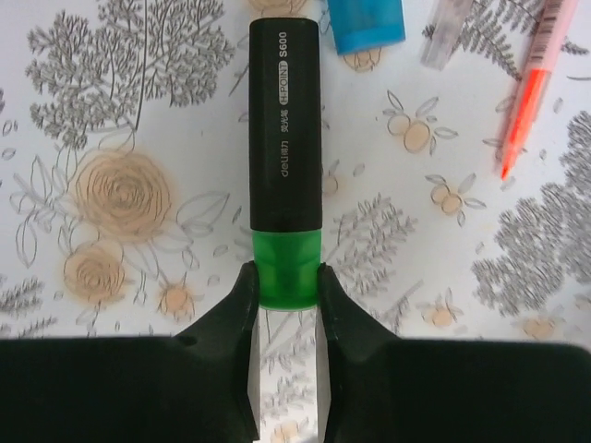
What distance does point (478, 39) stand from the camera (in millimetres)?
145

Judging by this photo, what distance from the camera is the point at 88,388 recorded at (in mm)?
31

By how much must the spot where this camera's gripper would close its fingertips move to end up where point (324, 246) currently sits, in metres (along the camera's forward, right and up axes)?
(0.020, 0.015, 0.009)

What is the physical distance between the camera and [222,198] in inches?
6.23

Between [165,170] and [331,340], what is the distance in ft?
0.361

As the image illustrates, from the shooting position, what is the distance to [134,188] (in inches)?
6.05

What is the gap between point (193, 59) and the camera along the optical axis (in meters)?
0.139

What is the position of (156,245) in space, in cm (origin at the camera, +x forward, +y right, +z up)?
(16.3, -6.3, -0.9)

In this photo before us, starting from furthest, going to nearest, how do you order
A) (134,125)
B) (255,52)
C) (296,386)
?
(296,386) > (134,125) > (255,52)

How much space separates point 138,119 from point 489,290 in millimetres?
184

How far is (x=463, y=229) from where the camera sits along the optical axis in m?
0.172

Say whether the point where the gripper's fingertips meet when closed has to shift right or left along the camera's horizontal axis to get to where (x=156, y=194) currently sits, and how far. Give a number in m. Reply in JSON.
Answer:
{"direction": "left", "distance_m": 0.058}

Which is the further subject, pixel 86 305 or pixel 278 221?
pixel 86 305

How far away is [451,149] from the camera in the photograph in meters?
0.159

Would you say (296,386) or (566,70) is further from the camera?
(296,386)

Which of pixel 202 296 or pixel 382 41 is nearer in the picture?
pixel 382 41

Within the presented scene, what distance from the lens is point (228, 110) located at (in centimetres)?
14.7

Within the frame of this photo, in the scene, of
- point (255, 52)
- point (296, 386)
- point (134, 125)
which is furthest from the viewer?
point (296, 386)

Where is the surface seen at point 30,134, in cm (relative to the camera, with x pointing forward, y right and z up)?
(14.3, -10.6, 3.6)

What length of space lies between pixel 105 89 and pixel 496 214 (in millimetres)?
179

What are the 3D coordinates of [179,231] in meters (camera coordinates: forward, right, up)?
(0.161, -0.052, -0.002)

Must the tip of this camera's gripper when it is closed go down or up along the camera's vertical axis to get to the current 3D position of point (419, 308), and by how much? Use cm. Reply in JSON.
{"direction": "down", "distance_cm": 2.3}

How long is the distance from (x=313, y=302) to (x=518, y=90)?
0.130 meters

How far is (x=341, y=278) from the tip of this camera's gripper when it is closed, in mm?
36

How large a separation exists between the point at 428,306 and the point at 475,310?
2.6 centimetres

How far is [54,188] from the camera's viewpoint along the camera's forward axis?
151mm

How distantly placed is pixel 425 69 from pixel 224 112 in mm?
84
